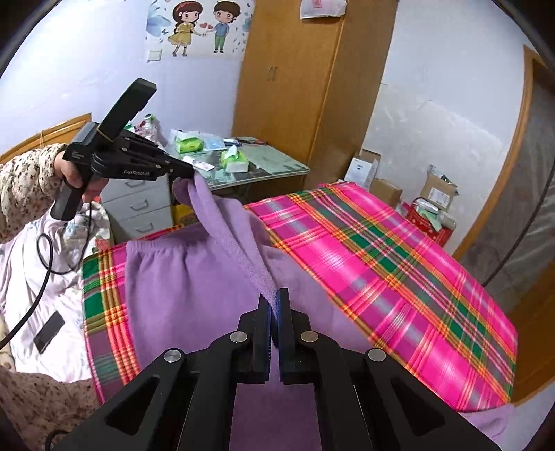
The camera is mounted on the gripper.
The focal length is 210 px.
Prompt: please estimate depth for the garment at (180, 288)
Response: About 10.2 in.

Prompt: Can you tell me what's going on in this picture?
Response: A gripper is lifting a piece of purple cloth from a bed or table with a colourful plaid cover, while another hand-held gripper is visible on the left, in a room with a cabinet and some boxes.

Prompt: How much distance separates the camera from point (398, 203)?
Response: About 50.0 in.

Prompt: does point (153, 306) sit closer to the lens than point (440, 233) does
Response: Yes.

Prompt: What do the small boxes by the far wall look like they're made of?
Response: Cardboard

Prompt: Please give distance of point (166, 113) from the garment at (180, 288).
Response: About 55.4 in.

